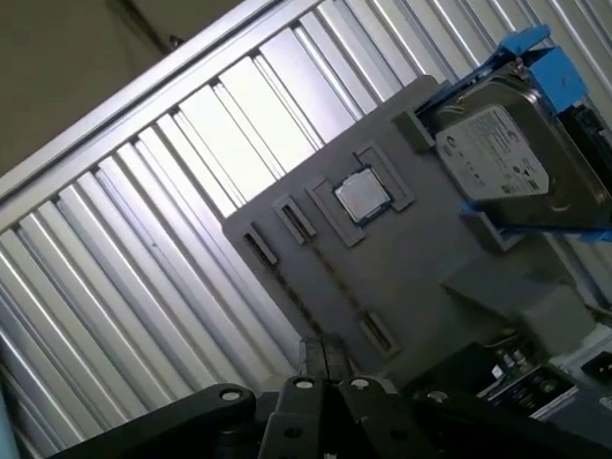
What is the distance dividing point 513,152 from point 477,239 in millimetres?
115

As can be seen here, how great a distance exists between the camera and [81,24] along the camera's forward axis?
1.072 metres

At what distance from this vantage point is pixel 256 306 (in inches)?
14.54

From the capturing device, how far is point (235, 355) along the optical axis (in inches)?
14.61

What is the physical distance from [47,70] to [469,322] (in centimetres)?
113.3

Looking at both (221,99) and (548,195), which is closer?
(548,195)

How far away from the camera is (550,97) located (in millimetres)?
209

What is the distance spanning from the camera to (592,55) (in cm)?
37.1

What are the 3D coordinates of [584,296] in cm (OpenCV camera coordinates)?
(23.1, 5.6, 38.3)

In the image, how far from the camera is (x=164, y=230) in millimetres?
362

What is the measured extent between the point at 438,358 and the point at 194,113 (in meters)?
0.277

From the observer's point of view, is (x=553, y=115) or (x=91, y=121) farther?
(x=91, y=121)

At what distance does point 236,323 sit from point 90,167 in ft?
0.563

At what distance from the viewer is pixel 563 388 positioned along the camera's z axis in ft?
1.097

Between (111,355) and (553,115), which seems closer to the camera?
(553,115)

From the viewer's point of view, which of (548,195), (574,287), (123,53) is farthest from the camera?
(123,53)

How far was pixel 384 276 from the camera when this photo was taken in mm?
364

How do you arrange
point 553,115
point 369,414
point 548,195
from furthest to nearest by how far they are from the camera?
point 548,195 > point 553,115 > point 369,414

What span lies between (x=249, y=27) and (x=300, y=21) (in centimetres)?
4.0

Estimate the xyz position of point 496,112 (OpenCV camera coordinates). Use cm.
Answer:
(10.3, -6.3, 24.9)

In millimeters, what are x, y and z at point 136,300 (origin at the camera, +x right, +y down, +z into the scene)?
(-138, 58, 365)

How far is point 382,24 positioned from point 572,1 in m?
0.154

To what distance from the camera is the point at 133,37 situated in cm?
107.2
